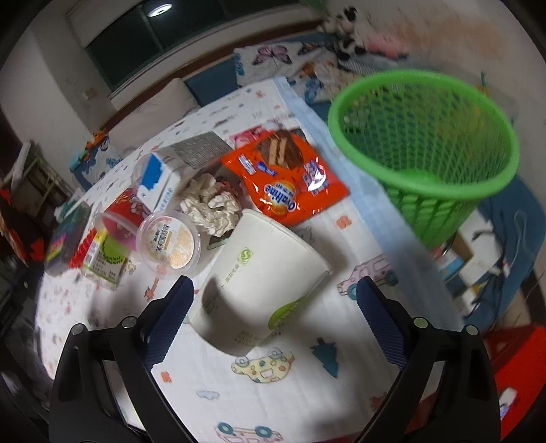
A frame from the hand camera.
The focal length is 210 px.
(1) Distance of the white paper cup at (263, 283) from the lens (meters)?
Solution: I'd say 0.111 m.
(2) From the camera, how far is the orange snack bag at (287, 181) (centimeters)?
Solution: I'd estimate 18.8 cm.
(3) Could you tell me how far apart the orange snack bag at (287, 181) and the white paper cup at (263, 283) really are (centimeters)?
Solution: Straight line: 10.5 cm.
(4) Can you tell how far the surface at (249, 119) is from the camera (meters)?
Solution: 0.359 m or so.
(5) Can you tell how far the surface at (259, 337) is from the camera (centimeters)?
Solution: Around 11.4 cm.
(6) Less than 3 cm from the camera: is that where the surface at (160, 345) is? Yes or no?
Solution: No
